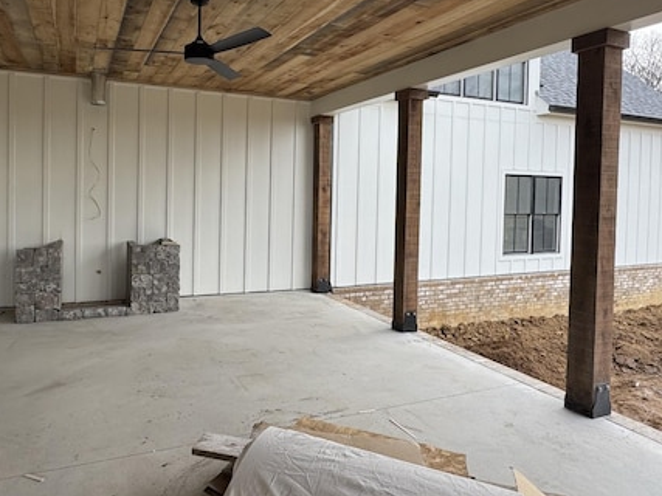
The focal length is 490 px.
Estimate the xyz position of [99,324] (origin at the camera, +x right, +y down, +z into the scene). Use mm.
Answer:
(-2585, 854, 5278)

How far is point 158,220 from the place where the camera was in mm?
6286

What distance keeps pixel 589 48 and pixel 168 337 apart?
4372mm

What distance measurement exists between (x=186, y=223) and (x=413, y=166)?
3.08 m

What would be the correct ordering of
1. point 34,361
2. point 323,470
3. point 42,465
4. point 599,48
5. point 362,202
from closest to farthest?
point 323,470
point 42,465
point 599,48
point 34,361
point 362,202

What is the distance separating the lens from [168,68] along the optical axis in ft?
17.3

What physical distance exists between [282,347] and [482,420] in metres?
1.95

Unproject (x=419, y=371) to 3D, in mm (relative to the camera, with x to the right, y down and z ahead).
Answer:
(734, 1047, 4516)

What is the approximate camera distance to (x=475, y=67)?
431 cm

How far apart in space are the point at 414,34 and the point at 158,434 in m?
3.62

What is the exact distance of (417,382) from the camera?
14.0 ft

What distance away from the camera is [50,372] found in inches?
153

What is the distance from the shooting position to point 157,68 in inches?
207

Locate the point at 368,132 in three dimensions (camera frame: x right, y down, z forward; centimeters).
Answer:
(55, -180, 757)

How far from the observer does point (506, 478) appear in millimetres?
2950

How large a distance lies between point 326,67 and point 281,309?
3.01 meters

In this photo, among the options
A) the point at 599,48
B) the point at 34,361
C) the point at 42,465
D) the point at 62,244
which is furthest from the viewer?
the point at 62,244

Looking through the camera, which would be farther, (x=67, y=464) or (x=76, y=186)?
(x=76, y=186)

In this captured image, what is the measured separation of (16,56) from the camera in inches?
186

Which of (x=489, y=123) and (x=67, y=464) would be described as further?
(x=489, y=123)

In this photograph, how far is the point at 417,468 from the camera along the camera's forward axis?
1.96m

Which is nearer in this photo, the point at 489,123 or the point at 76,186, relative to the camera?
the point at 76,186

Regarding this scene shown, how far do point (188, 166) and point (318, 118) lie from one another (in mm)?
2020
